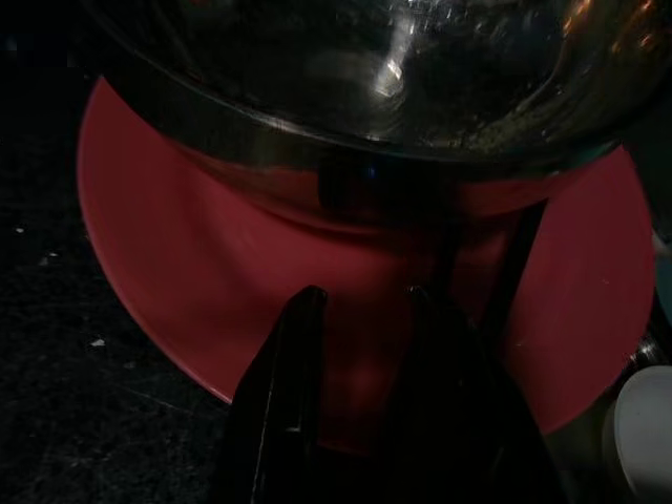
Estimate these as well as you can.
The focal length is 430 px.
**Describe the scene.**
A dim wrist-camera view shows a round red plate on a dark, speckled surface, with a shiny metal bowl-like container resting over part of it. Two dark gripper fingers reach in from the bottom of the view. Part of a white round object is visible at the lower right.

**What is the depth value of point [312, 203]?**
9.3 cm

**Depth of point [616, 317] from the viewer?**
14.1 cm

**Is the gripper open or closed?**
Open

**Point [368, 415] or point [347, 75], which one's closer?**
Point [368, 415]

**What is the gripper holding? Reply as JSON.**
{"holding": null}

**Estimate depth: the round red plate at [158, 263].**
12.8 cm

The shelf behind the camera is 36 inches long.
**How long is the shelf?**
36 inches

